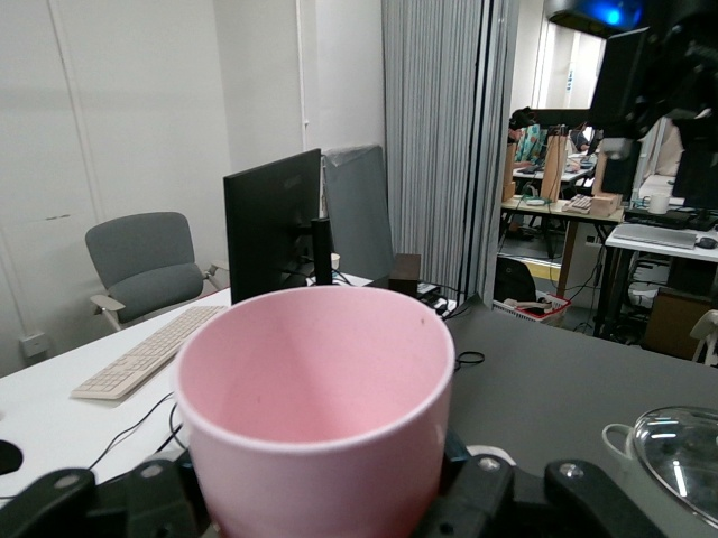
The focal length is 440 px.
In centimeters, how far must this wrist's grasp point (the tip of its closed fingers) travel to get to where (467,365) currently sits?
88.8

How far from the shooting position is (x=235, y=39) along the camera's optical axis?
7.667ft

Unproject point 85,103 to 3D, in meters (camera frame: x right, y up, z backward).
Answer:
(-1.249, 0.768, -1.943)

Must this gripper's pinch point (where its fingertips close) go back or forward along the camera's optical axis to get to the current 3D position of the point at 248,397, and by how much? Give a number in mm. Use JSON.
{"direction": "back", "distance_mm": 30}

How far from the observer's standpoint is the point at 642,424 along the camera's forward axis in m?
0.61

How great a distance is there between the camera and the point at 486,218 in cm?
126.8

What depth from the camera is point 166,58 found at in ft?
7.23

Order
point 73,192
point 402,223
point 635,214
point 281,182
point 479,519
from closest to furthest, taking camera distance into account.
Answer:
point 479,519, point 281,182, point 73,192, point 635,214, point 402,223

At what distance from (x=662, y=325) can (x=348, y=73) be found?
7.298 ft

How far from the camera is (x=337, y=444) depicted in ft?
0.26

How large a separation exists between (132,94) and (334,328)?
95.51 inches

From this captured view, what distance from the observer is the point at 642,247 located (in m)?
1.90

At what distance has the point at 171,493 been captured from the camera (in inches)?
4.04

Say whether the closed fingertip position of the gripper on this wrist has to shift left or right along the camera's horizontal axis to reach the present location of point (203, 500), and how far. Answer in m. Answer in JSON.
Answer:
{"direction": "left", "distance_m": 0.030}

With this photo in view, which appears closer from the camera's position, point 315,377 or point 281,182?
point 315,377

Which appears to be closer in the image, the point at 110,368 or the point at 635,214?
the point at 110,368

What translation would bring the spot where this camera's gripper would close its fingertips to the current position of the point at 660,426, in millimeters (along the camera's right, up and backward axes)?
(425, -151, -436)

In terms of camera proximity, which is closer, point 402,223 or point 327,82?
point 327,82

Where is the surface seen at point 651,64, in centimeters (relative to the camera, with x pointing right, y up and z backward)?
(20.7, 15.0, -30.9)

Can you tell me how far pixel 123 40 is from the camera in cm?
202.4

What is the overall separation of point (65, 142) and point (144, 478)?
2285mm

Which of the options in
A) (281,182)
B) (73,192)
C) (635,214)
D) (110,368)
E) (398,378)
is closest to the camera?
(398,378)

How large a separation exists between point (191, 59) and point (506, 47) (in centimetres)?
181.9

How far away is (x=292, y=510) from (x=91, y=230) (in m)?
2.00

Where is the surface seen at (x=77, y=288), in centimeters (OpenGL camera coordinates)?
(-136.0, -7.1, -205.9)

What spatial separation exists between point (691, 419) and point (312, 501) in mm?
725

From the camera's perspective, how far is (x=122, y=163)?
213.0cm
